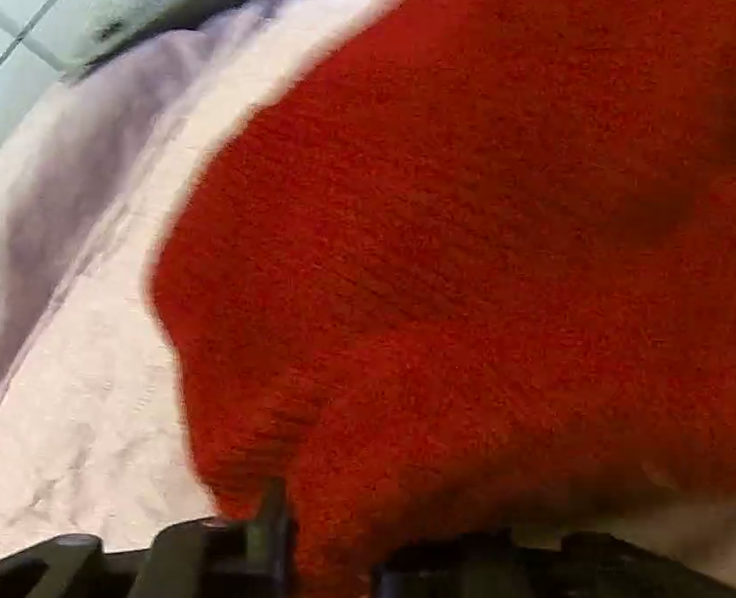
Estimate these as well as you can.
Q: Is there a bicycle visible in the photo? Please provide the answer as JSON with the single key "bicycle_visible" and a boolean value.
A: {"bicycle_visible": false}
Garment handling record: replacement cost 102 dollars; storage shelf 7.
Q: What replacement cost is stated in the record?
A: 102 dollars
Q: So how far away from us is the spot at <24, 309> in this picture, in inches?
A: Maybe 21.4 inches.
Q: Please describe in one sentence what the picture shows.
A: A close view shows a ribbed red knitted fabric above dark gripper fingers, with pale pinkish and greyish-lavender cloth beside it and a light tiled surface in the upper left corner.
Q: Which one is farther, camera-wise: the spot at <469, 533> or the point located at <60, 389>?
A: The point located at <60, 389> is more distant.
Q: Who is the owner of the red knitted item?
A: The photo does not reveal who owns it.
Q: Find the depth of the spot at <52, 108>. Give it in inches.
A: 24.1 inches, roughly.
